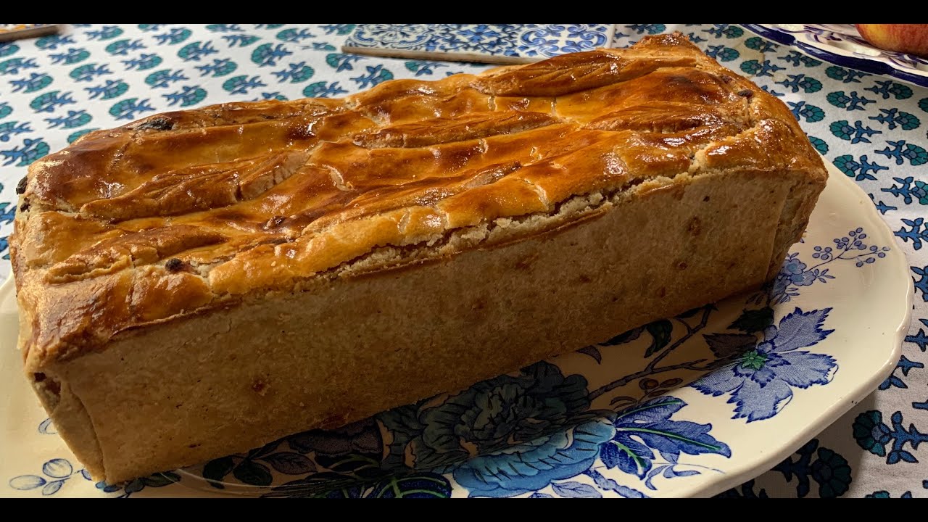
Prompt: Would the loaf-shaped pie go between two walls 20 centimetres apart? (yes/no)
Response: Yes.

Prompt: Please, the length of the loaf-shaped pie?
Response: About 28.0 centimetres.

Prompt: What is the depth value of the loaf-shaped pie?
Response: About 32.0 centimetres.

